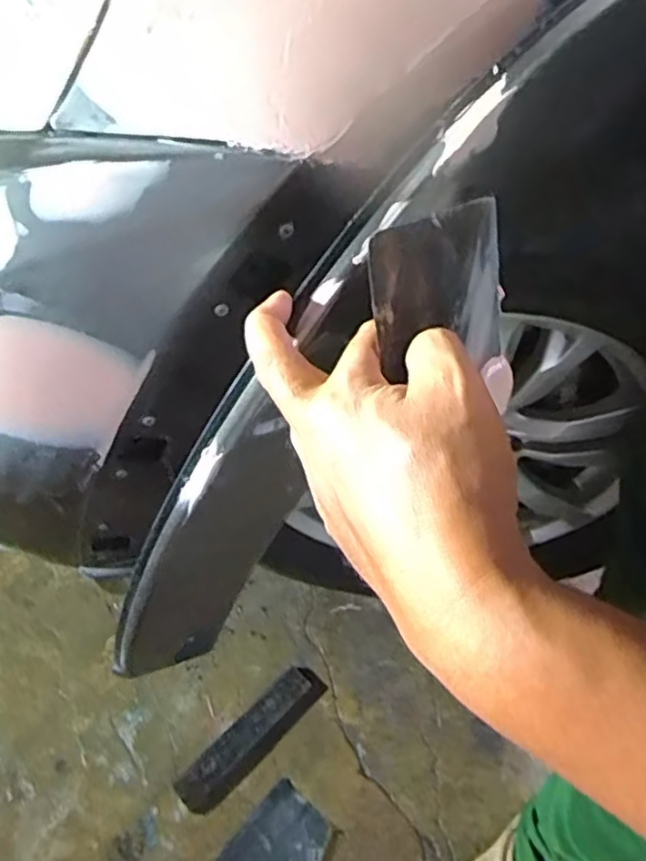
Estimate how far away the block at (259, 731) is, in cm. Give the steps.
Edge pixels: (184, 804), (316, 673)
Actual span: about 26.3 cm
Apparent span = sqrt((316 - 184)^2 + (804 - 673)^2) = 186 px
Focal length: about 680 px
Depth = focal length * actual span / apparent span = 680 * 26.3 / 186 = 96.2 cm
